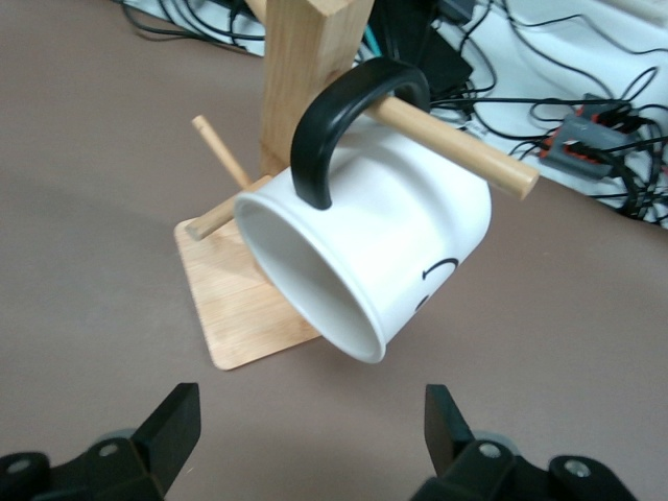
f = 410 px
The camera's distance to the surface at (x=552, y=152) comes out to 0.552 meters.
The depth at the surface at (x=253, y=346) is 0.401 meters.
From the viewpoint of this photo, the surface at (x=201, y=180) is 0.455 meters away.
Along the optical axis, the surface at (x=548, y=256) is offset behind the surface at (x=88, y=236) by 0.104 meters.
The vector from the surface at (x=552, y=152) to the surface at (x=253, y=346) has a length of 0.469 meters.
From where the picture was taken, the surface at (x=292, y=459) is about 0.384 meters away.
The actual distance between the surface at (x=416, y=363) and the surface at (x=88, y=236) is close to 0.369 meters.
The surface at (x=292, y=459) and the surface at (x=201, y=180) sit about 0.309 meters from each other.
